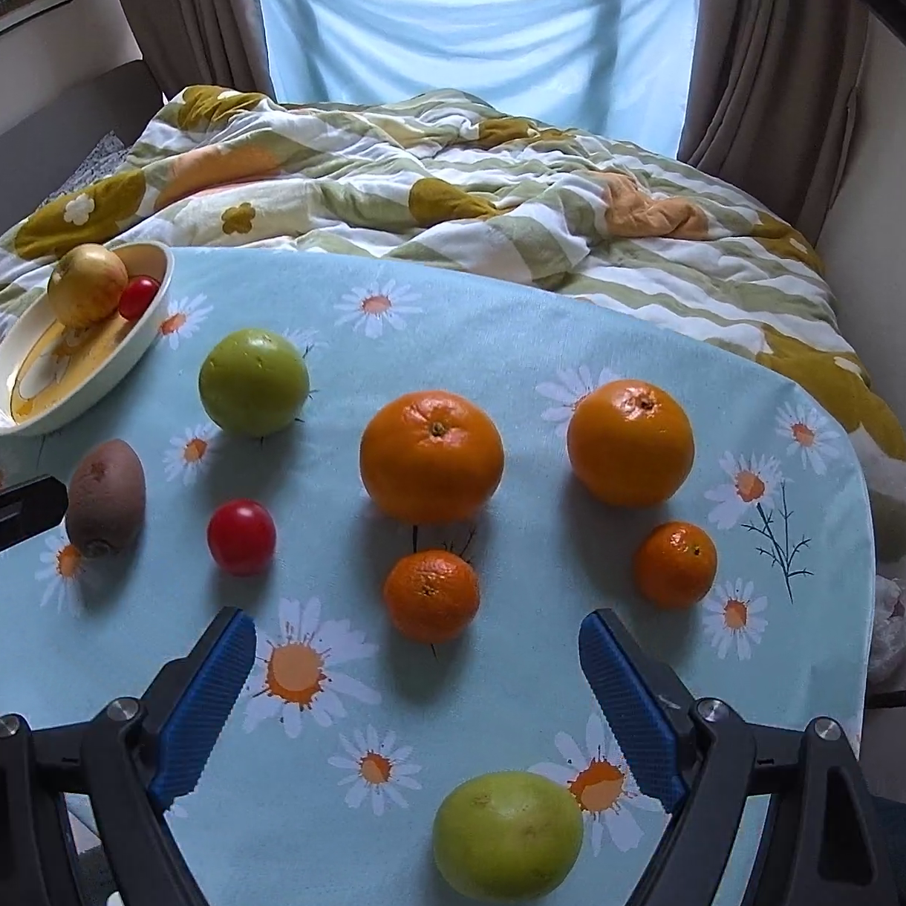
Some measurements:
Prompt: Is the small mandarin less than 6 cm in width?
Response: yes

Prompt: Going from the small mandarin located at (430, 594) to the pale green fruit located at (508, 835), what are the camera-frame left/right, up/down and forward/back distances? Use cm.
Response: 2.2 right; 6.6 down; 5.3 back

